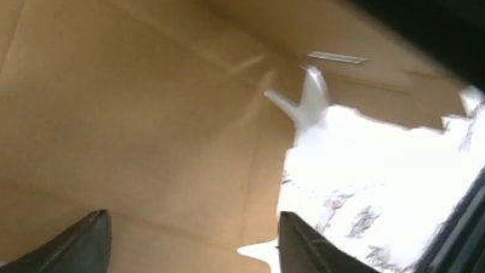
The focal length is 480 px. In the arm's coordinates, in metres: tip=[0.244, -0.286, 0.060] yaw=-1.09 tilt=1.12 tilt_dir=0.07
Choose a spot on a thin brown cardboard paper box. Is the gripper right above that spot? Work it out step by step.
Thin brown cardboard paper box: pixel (103, 72)
Going straight down, the gripper lands at: (117, 220)
Offset right in the picture: about -0.009 m
Offset up in the picture: about 0.059 m
Picture right, in the arm's axes = (cos(yaw), sin(yaw)) = (cos(-1.09), sin(-1.09)) = (0.462, -0.887)
Picture up, in the arm's axes = (-sin(yaw), cos(yaw)) = (0.887, 0.462)
Move = offset right * picture right + offset up * picture up = -0.009 * (0.462, -0.887) + 0.059 * (0.887, 0.462) = (0.048, 0.035) m
New position = tip + move = (0.244, -0.286) + (0.048, 0.035) = (0.292, -0.251) m
Distance to move = sqrt(0.048^2 + 0.035^2) = 0.059 m
Lined up (within 0.02 m)? 0.059 >= 0.02, so no
